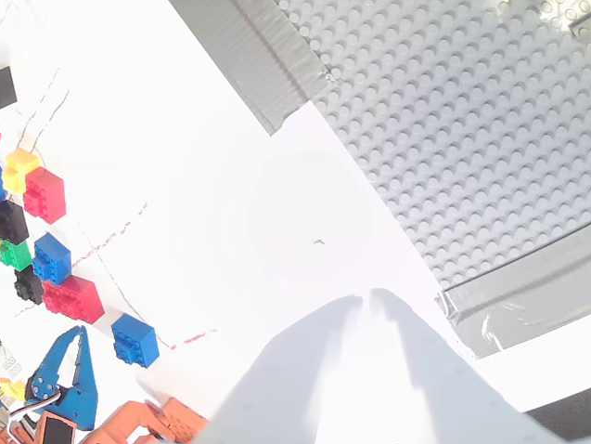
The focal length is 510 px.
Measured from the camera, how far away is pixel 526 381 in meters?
0.246

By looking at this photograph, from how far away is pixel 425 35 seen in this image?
19.2cm

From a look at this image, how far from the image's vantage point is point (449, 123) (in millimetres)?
206

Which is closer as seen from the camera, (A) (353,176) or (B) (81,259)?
(A) (353,176)

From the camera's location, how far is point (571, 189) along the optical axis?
7.51 inches

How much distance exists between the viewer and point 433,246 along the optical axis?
0.775 ft

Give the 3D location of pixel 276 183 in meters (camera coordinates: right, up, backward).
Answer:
(-0.010, 0.020, -0.261)

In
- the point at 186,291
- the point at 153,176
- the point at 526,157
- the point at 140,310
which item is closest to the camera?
the point at 526,157

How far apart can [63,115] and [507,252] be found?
295mm

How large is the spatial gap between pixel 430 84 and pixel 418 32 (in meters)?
0.023

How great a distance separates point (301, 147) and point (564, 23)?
14.0cm

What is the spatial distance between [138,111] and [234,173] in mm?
73

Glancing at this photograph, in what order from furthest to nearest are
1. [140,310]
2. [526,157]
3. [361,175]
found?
[140,310]
[361,175]
[526,157]

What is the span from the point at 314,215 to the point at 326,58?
0.082 m

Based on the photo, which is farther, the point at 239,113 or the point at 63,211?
the point at 63,211

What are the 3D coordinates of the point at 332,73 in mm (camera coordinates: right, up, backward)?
(16, 66, -219)

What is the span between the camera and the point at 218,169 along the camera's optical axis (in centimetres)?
27.4

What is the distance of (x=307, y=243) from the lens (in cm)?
27.0

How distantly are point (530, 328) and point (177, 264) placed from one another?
0.220 metres

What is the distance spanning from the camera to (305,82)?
22.7 cm

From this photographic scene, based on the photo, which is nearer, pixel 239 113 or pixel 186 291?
pixel 239 113

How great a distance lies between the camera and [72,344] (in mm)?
460

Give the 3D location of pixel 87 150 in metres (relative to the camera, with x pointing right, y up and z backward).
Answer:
(-0.144, 0.047, -0.319)
